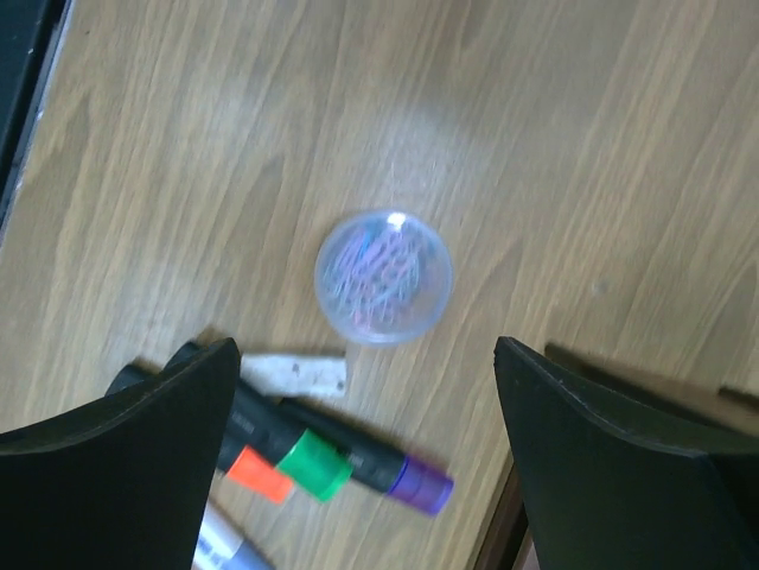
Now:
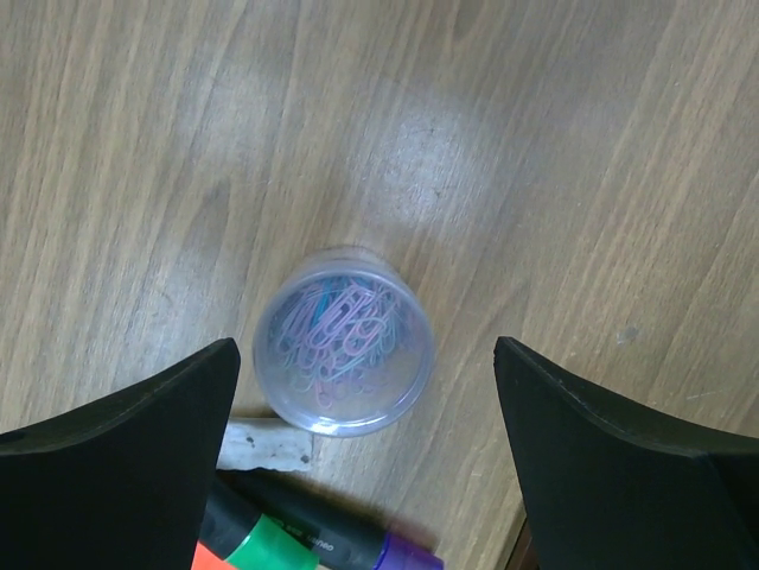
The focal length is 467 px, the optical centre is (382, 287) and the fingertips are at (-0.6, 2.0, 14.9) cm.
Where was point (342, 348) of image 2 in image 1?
[379, 281]
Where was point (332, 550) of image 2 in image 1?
[361, 464]
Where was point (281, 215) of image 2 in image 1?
[324, 182]
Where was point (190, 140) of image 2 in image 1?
[253, 122]
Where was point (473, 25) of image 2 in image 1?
[477, 37]
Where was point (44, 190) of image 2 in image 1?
[133, 160]
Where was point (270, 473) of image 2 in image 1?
[311, 399]
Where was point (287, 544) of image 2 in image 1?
[326, 455]
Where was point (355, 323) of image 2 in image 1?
[389, 262]
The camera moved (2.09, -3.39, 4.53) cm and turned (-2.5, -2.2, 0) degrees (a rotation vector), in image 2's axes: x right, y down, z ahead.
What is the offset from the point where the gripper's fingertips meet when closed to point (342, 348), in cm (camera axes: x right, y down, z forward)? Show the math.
Match in image 1: (379, 281)
Lens distortion: small
Without the rotation = (379, 281) rotated by (2.5, 2.2, 0) degrees = (397, 261)
Shift in y = 261 - 348 = -87 px
Pixels from centre = 261 - 287 = -26 px
Depth = (focal length · move down - pixels from centre · move ahead) / shift = (467 · (-3.39) - (-26) · 4.53) / (-87) = (-1583.13 - (-117.78)) / (-87) = -1465.35 / (-87) = 16.8 cm
Right of the camera = (x - centre x) · depth / focal length = (342 - 382) · 16.8 / 467 = -1.4 cm
Down from the camera = (y - centre y) · depth / focal length = (348 - 287) · 16.8 / 467 = 2.2 cm
Offset = (right, down, depth) - fingertips = (-1.4, 2.2, 16.8) - (-0.6, 2.0, 14.9) = (-0.8, 0.2, 1.9) cm
Would the fingertips close on that exact spot? maybe
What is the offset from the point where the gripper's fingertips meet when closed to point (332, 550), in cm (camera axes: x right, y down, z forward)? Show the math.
Match in image 1: (361, 464)
Lens distortion: small
Without the rotation = (361, 464) rotated by (2.5, 2.2, 0) degrees = (379, 441)
Shift in y = 441 - 550 = -109 px
Pixels from centre = 441 - 287 = 154 px
Depth = (focal length · move down - pixels from centre · move ahead) / shift = (467 · (-3.39) - 154 · 4.53) / (-109) = (-1583.13 - 697.62) / (-109) = -2280.75 / (-109) = 20.9 cm
Right of the camera = (x - centre x) · depth / focal length = (332 - 382) · 20.9 / 467 = -2.2 cm
Down from the camera = (y - centre y) · depth / focal length = (550 - 287) · 20.9 / 467 = 11.8 cm
Offset = (right, down, depth) - fingertips = (-2.2, 11.8, 20.9) - (-0.6, 2.0, 14.9) = (-1.6, 9.8, 6.0) cm
Would the fingertips close on that exact spot? no
